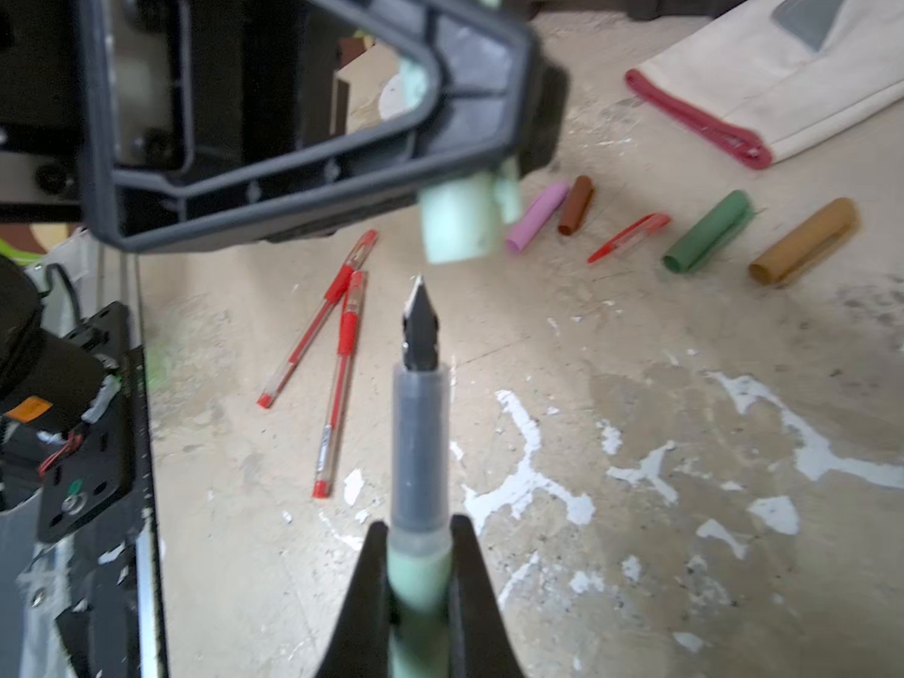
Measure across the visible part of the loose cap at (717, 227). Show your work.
True size ~ 5.7 cm
Edges: (670, 271), (750, 198)
Size in the image = sqrt((750 - 670)**2 + (271 - 198)**2) = 108 px
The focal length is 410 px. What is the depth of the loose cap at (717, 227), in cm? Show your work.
Distance = focal length * true size / size in the image = 410 * 5.7 / 108 = 21.6 cm
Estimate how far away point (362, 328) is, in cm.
28.8
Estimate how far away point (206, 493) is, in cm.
26.2
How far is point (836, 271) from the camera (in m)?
0.201
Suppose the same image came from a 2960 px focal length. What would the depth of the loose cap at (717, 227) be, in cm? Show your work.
Distance = focal length * true size / size in the image = 2960 * 5.7 / 108 = 156.2 cm
